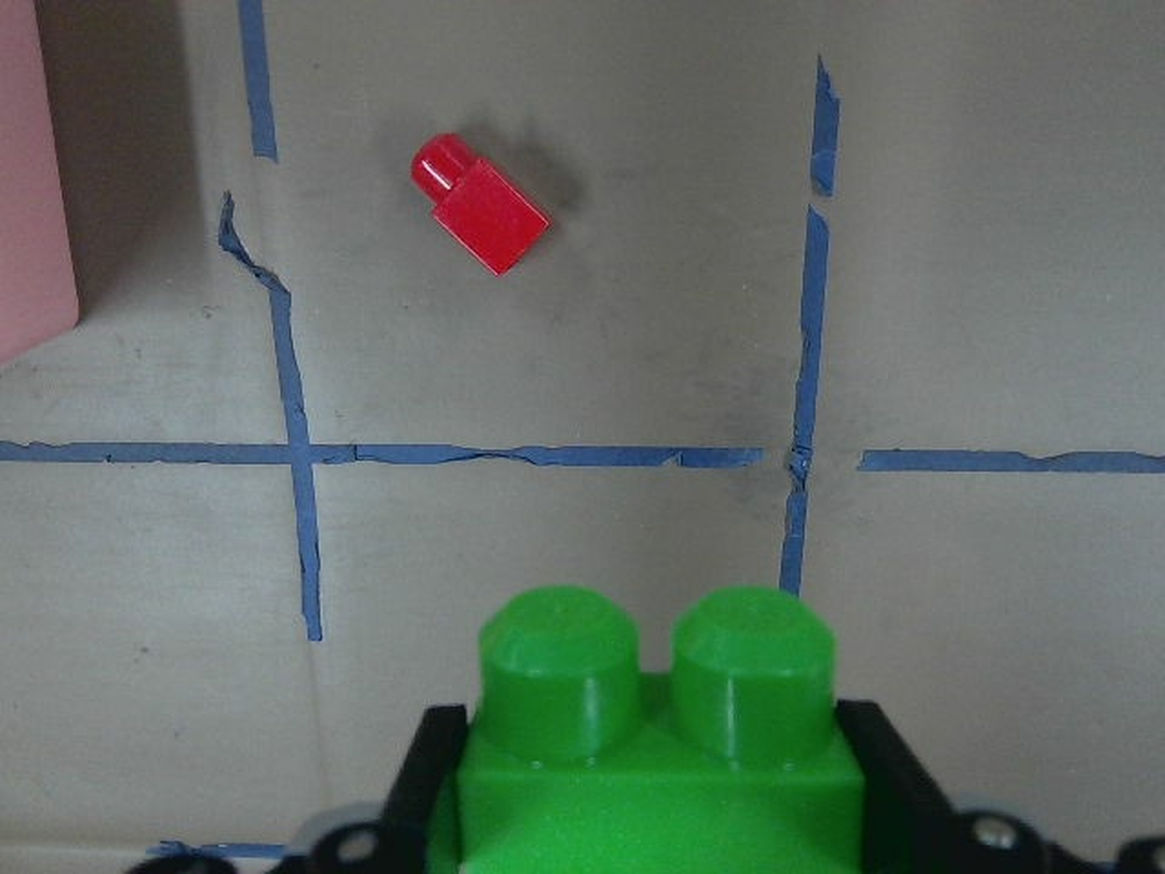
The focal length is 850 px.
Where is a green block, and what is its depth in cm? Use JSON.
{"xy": [710, 765], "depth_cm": 12.7}
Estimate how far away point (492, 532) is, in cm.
41.0
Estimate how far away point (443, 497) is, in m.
0.405
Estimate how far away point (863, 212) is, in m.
0.359
